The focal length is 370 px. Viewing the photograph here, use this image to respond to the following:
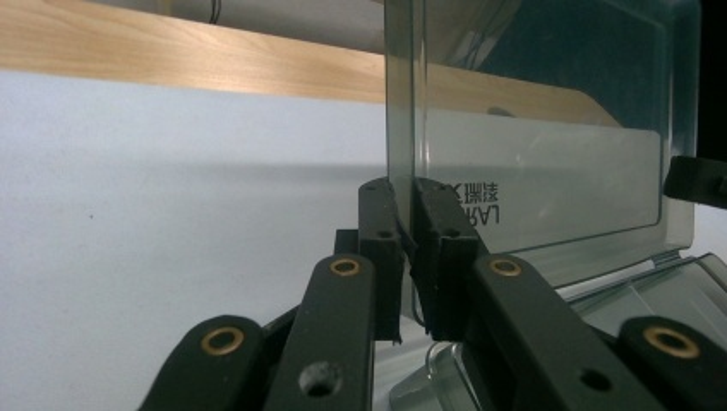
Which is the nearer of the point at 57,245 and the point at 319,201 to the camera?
the point at 57,245

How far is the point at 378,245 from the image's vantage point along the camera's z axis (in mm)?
78

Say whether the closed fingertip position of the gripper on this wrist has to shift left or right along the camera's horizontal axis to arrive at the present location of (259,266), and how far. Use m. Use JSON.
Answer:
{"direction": "left", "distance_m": 0.047}

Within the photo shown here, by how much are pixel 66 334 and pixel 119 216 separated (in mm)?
41

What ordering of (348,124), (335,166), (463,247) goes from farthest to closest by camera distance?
(348,124)
(335,166)
(463,247)

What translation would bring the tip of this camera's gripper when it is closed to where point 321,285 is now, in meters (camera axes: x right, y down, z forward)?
(-0.017, 0.012, -0.044)

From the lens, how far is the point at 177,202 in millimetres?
137

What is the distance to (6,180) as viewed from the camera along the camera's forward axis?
0.387 feet

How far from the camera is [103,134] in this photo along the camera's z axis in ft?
0.47

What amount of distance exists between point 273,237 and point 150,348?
0.181 ft

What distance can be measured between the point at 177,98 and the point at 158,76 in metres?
0.05

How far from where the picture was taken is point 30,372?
3.62 inches

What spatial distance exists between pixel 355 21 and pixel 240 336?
2.23 metres

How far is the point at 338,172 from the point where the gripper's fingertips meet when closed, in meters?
0.08

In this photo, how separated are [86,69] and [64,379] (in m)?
0.16

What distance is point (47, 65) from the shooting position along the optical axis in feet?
0.59

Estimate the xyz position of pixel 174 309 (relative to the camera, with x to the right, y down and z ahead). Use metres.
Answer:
(-0.058, 0.032, 0.114)

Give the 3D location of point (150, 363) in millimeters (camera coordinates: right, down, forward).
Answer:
(-59, 44, 103)

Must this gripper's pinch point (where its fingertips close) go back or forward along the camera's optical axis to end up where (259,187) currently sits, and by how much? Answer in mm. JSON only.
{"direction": "forward", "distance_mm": 45}

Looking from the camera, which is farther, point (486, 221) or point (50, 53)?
point (50, 53)

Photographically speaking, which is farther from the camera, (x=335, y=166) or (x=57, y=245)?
(x=335, y=166)

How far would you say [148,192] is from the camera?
5.33 inches

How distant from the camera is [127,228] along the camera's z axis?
0.12 m

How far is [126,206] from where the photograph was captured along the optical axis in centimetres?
12.8

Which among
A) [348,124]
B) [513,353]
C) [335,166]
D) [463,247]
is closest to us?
[513,353]

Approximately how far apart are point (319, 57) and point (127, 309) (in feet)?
0.77

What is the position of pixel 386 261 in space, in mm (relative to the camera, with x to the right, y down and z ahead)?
(5, 12, 79)
